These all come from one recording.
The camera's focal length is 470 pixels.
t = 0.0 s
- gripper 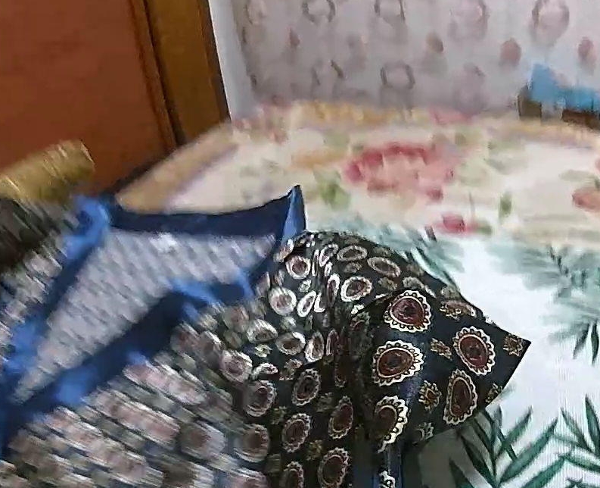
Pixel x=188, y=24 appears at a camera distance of 147.9 cm.
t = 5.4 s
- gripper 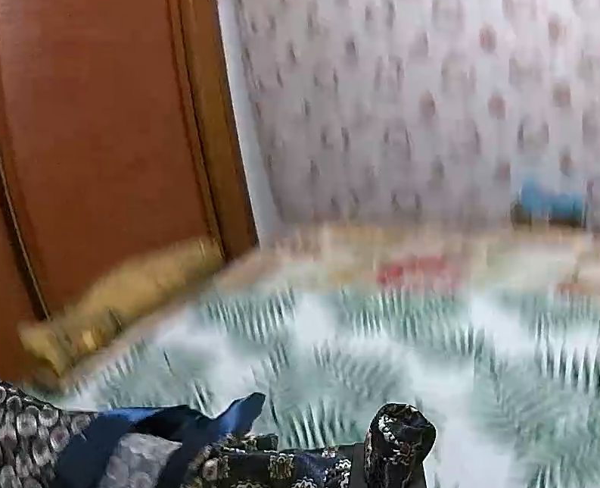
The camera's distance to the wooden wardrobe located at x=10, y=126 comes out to 92.7 cm.
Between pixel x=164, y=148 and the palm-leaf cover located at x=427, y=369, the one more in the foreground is the palm-leaf cover located at x=427, y=369.
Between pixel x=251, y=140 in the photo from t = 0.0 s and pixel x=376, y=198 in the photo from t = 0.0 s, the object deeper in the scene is pixel x=251, y=140 in the photo from t = 0.0 s.
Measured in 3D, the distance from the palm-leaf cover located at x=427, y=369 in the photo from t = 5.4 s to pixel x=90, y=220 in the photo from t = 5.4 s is 103.2 cm.
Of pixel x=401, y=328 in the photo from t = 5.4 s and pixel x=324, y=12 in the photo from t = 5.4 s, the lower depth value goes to pixel x=401, y=328 in the photo from t = 5.4 s.
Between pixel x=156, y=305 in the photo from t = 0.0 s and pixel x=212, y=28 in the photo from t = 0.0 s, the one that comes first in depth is pixel x=156, y=305 in the photo from t = 0.0 s.
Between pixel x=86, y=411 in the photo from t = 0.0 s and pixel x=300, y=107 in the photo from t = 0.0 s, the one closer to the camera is pixel x=86, y=411 in the photo from t = 0.0 s.
